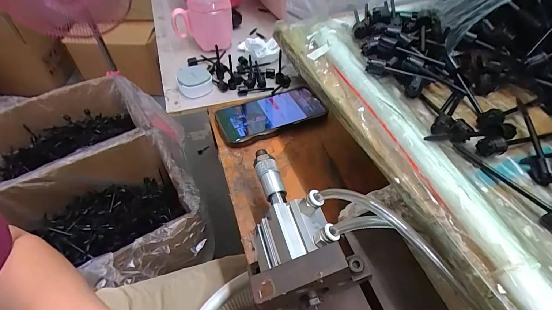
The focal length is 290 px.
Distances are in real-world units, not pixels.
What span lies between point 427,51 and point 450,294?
22.5 cm

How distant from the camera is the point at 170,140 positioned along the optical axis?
0.85 metres

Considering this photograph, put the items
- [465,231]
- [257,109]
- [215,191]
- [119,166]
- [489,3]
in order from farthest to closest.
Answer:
[215,191] > [119,166] > [257,109] > [489,3] > [465,231]

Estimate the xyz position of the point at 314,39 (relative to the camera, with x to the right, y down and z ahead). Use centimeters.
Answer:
(4.4, -13.2, 33.0)

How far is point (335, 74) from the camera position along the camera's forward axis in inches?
11.73

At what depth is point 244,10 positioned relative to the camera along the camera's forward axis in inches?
25.98

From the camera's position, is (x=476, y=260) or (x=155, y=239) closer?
(x=476, y=260)

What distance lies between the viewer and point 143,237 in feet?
1.94

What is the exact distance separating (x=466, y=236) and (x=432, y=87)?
6.48 inches

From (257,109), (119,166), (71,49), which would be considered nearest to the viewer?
(257,109)

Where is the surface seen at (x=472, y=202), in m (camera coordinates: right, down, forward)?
(0.124, 0.030, 0.183)

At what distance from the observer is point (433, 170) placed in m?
0.20

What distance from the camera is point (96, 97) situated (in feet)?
3.18

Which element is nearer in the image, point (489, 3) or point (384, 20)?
point (489, 3)

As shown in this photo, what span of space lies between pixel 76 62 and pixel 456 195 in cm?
177.1

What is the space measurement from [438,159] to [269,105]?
0.29 meters

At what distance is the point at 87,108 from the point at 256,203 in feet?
3.00

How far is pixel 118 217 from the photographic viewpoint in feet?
2.46

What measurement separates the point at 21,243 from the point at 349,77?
360mm

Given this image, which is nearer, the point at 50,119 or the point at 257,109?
the point at 257,109

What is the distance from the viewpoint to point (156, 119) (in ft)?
3.40

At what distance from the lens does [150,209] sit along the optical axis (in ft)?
2.75

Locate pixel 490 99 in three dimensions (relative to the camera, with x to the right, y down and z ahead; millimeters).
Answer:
(204, -53, 275)
